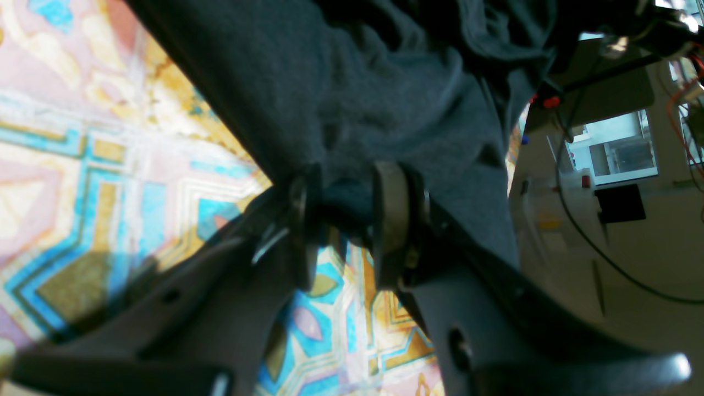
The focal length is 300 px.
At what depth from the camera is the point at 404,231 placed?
88 millimetres

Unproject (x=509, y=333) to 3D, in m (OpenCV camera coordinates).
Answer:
(0.029, 0.025, 0.056)

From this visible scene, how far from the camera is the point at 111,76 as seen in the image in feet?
0.260

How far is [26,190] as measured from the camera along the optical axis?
6.5 centimetres

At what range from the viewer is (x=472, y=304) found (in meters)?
0.069

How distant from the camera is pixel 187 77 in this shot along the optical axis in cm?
9.0

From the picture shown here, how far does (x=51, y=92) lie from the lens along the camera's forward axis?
70mm

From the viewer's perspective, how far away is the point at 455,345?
7.5 cm

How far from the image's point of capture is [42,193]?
0.066 meters

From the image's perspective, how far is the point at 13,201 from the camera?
0.063 metres
